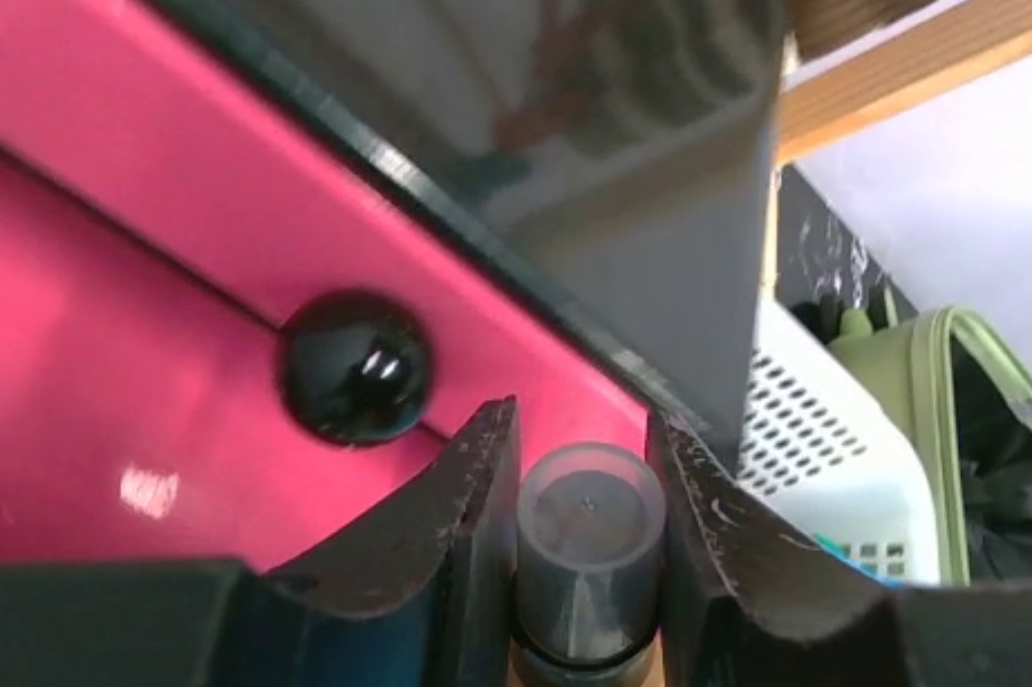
Can I get the width of the dark round knob near (359, 370), in cm? Round it.
It measures about 3 cm.

Which is nearer to the camera, would you say: the basket near (827, 459) or the dark round knob near (359, 370)?
I'd say the dark round knob.

